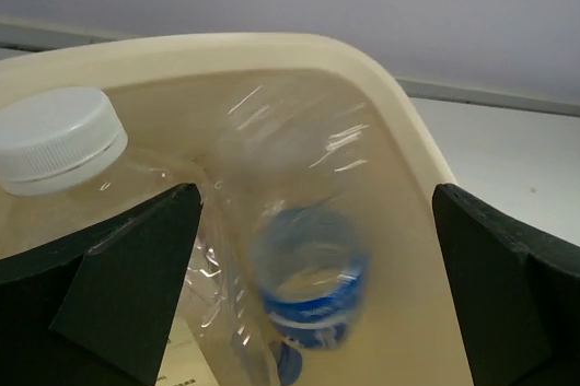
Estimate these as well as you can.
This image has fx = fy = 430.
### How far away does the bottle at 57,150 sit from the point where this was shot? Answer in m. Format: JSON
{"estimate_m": 0.128}

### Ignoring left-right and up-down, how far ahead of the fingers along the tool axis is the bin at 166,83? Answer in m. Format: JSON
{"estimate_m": 0.050}

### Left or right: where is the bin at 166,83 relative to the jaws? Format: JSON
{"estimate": "left"}

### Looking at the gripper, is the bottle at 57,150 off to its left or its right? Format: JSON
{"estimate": "left"}

